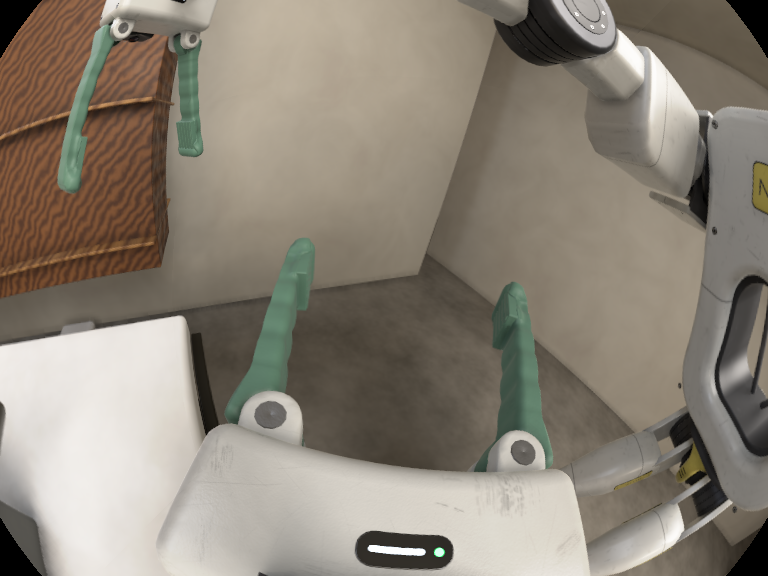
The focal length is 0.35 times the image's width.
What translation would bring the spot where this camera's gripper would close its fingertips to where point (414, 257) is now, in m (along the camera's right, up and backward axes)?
(0.228, 0.239, -1.962)

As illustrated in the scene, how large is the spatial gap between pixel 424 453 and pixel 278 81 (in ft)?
5.710

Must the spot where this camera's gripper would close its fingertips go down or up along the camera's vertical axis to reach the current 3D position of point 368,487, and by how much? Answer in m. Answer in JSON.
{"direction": "down", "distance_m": 0.046}

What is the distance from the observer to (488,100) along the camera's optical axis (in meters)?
1.826

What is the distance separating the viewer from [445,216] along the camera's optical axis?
8.124ft

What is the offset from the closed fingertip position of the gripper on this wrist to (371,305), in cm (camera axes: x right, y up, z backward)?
(-9.8, -12.0, -158.7)

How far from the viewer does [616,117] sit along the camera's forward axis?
0.177 meters

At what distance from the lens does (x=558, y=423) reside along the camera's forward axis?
120.9 centimetres

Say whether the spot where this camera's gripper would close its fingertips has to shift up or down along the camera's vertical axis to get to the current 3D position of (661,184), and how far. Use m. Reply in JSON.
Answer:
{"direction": "up", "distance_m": 0.131}

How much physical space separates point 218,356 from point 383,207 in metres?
1.293

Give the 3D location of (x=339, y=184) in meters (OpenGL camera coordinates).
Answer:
(-0.247, 0.575, -1.409)

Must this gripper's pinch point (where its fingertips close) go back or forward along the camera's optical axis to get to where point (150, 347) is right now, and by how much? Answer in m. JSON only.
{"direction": "forward", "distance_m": 0.104}

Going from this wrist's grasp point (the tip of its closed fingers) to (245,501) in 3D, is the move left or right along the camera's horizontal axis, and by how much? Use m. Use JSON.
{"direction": "left", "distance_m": 0.043}

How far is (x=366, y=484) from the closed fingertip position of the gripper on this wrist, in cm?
14.0

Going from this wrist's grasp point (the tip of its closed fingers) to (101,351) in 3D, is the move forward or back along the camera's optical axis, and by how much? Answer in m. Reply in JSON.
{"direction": "forward", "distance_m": 0.056}

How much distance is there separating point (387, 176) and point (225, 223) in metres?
0.970

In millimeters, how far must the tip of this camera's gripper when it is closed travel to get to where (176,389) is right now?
316

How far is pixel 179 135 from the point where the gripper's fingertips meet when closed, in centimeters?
26.9

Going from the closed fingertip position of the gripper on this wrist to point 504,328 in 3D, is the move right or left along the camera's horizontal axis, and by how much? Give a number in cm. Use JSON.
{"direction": "right", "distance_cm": 5.2}

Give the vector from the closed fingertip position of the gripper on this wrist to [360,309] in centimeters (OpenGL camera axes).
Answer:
(-16.5, -14.1, -152.2)
